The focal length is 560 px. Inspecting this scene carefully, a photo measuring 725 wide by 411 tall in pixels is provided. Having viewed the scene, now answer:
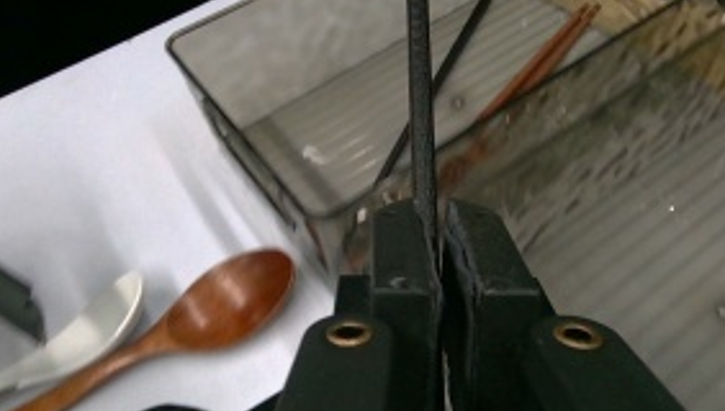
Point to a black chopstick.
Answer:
[417,60]

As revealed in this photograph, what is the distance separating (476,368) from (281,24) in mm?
284

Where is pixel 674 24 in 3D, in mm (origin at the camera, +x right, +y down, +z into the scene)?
(150, -87, 263)

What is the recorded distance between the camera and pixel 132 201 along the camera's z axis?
32.9 centimetres

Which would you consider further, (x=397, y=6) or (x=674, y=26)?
(x=397, y=6)

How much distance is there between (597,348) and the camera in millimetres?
67

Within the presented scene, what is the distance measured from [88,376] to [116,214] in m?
0.104

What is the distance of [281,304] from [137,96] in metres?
0.214

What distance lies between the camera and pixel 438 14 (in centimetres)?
38.5

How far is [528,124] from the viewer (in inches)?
9.54

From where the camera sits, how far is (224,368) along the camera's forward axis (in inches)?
10.11

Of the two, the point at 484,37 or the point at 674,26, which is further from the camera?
the point at 484,37

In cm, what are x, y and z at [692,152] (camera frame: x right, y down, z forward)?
(17.3, -2.8, 28.7)

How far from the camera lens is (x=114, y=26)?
571 millimetres

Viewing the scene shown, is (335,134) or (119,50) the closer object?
(335,134)

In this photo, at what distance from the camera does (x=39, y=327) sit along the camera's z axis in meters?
0.229

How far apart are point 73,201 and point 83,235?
2.9 cm

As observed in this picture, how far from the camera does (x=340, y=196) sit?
30.7cm
